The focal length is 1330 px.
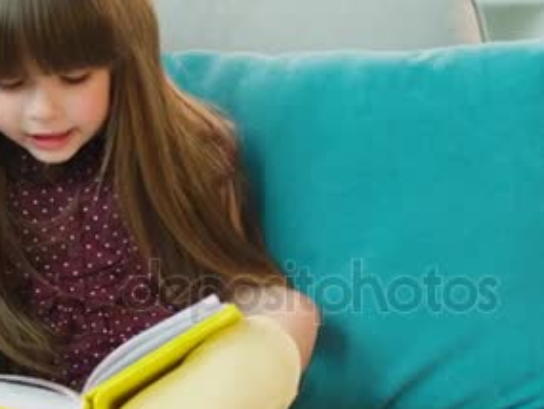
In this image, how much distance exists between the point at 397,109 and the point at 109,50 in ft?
0.98

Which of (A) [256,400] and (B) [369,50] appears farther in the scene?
(B) [369,50]

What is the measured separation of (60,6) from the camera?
1235 millimetres

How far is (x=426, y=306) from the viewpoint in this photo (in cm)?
132

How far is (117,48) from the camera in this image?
1276 mm

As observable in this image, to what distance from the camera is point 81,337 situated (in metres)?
1.39

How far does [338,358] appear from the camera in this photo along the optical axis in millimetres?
1323

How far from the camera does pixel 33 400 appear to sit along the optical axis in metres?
1.11

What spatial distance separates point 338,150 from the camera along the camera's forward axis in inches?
53.0

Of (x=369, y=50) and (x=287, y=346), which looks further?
(x=369, y=50)

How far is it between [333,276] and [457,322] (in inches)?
5.2

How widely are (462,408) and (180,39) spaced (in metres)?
0.54

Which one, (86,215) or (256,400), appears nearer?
(256,400)

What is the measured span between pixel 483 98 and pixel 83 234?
1.44 feet

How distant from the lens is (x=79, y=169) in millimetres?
1418

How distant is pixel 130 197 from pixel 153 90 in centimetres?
12

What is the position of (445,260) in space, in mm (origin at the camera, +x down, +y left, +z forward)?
(56, -172, 1316)

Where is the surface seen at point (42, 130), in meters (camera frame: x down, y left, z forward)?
(-0.07, 0.22, 1.27)

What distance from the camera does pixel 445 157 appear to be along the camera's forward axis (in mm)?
1337

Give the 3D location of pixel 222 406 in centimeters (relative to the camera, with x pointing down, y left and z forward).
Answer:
(17, 4, 111)

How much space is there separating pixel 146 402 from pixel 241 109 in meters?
0.38
